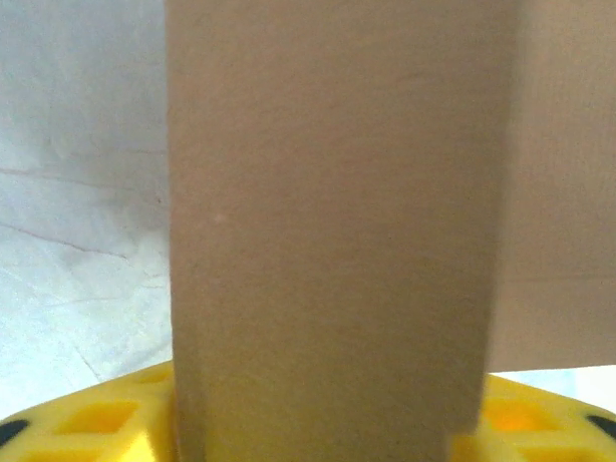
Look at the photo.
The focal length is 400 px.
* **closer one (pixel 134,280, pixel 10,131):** pixel 10,131
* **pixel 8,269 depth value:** 5.3 inches
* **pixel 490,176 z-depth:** 1.8 inches
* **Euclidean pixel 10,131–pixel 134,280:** 2.7 inches
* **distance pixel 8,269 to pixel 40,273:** 0.4 inches
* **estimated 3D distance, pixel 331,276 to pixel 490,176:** 0.9 inches
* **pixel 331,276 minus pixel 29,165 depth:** -3.2 inches
